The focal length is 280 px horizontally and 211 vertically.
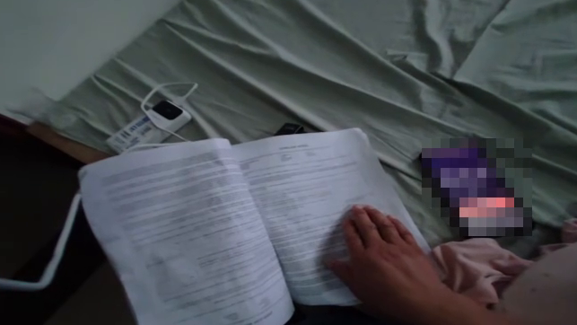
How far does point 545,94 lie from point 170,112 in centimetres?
58.6

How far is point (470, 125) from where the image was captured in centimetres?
41.0

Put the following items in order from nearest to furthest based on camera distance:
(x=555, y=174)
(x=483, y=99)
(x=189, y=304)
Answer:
(x=189, y=304) < (x=555, y=174) < (x=483, y=99)

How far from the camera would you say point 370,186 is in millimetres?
385

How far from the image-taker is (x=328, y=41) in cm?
57.1

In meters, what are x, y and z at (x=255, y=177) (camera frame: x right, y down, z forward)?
(-0.043, 0.027, 0.375)

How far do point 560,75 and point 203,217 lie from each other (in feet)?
1.84

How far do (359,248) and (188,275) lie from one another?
0.637ft

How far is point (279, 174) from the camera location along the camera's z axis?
38.0 centimetres

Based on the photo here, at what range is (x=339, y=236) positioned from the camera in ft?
1.15

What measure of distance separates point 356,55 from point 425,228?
1.339 ft

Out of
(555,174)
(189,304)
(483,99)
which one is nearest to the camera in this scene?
(189,304)

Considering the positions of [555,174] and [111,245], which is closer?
[111,245]

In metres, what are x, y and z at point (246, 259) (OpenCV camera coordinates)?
(-0.048, 0.144, 0.301)

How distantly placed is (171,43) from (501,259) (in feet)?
2.59

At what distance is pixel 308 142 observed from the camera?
1.349ft

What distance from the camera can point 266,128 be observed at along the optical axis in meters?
0.50

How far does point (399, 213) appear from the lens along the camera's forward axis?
1.161ft

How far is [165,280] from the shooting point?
0.30 meters

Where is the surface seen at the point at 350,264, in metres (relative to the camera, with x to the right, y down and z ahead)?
(0.072, 0.154, 0.301)

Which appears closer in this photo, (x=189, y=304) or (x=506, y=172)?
(x=189, y=304)

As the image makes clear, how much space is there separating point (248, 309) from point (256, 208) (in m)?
0.15
